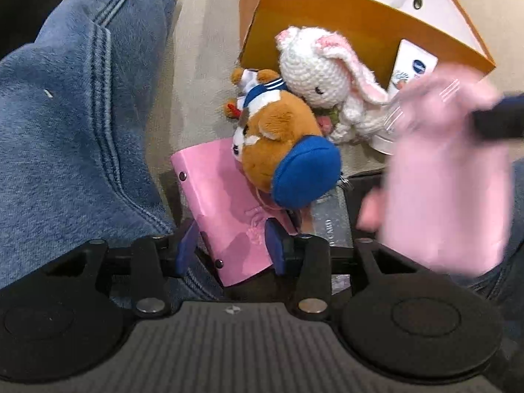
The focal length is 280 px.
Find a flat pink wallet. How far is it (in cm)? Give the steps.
Pixel: (227, 208)
Edges: (205, 143), (264, 269)
Span in pixels = sqrt((264 - 205)^2 + (269 - 143)^2) = 139 px
Physical span ≈ 10.0 cm
Depth = focal length * physical span / span in pixels = 280 * 10.0 / 139 = 20.1 cm
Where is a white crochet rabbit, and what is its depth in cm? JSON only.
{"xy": [320, 75], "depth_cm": 17.3}
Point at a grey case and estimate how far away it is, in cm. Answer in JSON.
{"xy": [331, 219], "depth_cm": 18.2}
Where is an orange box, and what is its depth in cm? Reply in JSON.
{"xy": [323, 12], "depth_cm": 17.9}
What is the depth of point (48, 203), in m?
0.101
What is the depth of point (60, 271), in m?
0.072
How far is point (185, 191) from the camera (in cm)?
19.7
